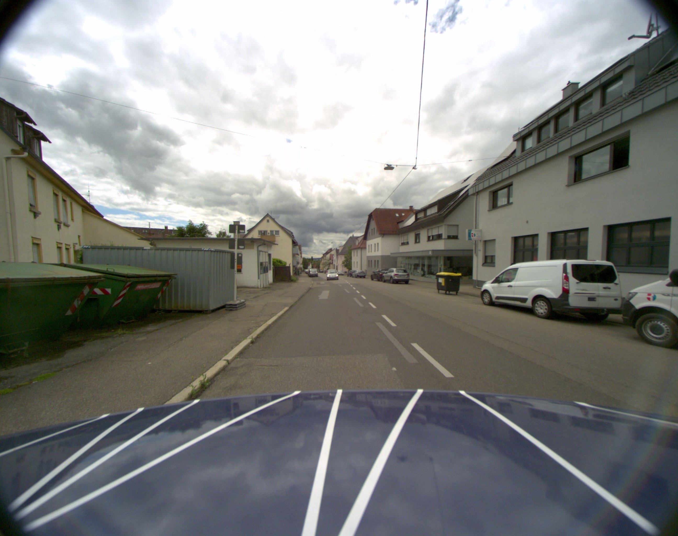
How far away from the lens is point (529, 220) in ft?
42.1

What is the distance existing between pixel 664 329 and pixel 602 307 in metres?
2.21

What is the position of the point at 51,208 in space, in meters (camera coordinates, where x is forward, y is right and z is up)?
(13.09, -15.89, 3.43)

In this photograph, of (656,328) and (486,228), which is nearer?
(656,328)

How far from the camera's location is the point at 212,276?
802cm

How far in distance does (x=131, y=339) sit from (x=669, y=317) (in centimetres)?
1111

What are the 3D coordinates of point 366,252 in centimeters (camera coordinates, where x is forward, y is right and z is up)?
(5987, 644, 458)

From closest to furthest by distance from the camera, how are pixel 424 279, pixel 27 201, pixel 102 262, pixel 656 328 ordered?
pixel 656 328
pixel 102 262
pixel 27 201
pixel 424 279

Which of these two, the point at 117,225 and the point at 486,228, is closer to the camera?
the point at 486,228

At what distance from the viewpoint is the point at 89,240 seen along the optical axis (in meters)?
19.4

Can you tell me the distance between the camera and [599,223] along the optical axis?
9406 millimetres

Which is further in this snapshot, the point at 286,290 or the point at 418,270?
the point at 418,270

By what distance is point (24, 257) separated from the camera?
10.1 metres

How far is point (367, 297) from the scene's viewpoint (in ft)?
46.5

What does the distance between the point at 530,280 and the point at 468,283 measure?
17.4m

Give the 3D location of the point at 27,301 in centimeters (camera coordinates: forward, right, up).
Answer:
(385, -506, -50)

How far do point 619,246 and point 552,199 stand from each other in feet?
11.4

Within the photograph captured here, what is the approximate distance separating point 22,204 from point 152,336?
11.0m

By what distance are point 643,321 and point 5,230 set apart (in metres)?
20.2

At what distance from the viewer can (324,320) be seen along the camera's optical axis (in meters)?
7.95

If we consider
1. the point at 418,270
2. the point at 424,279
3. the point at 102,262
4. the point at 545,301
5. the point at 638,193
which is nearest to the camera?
the point at 545,301

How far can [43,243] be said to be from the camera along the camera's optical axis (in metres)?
11.9

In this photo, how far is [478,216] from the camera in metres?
17.4
